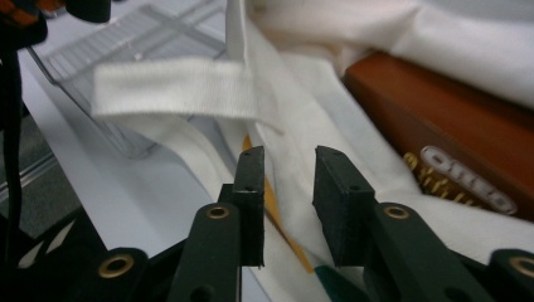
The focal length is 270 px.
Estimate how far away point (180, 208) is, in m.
0.175
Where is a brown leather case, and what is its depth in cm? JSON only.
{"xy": [459, 132], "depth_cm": 11.6}
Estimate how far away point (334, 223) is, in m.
0.080
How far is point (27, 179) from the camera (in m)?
1.120
